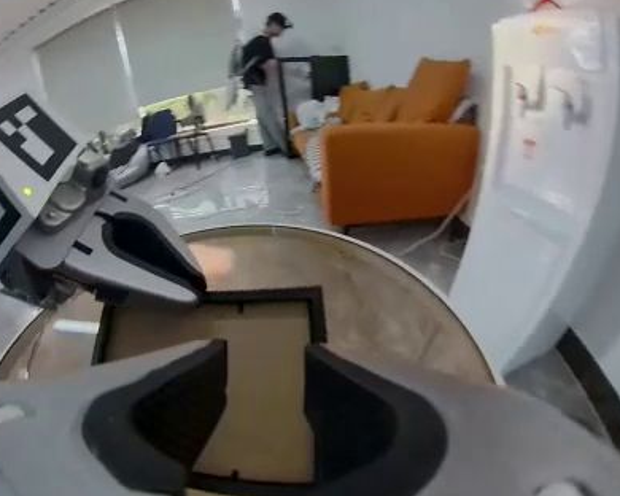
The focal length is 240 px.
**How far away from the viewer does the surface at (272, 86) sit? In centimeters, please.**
240.3

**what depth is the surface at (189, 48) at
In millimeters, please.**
2380

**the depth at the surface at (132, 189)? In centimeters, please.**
234.2

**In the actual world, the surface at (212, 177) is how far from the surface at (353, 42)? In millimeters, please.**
2042

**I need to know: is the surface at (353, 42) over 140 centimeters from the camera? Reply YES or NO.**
YES

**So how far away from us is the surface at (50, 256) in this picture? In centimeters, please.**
8.8

